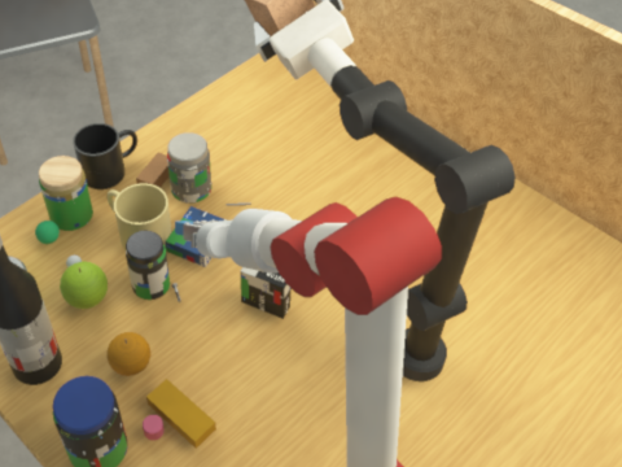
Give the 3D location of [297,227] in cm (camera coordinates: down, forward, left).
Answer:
(-0.6, 86.4, 1.5)

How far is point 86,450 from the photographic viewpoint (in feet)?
3.392

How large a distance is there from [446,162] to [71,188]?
0.647 meters

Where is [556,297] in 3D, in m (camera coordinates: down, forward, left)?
(0.099, 1.332, -0.377)

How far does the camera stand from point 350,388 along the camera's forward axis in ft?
2.725

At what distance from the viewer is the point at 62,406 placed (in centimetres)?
101.3

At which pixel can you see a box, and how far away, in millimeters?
(154, 171), 1421 millimeters

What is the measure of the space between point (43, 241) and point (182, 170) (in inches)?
10.16

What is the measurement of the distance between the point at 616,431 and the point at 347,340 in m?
0.585

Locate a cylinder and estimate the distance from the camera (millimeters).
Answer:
[153,427], 1125 millimeters

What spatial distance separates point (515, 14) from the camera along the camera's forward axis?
4.247 feet

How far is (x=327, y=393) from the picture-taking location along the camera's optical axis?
47.28 inches

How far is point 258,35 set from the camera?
1.171 metres

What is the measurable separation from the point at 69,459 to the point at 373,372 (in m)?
0.536

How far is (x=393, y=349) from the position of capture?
77.3 centimetres

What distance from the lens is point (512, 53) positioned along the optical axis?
52.75 inches
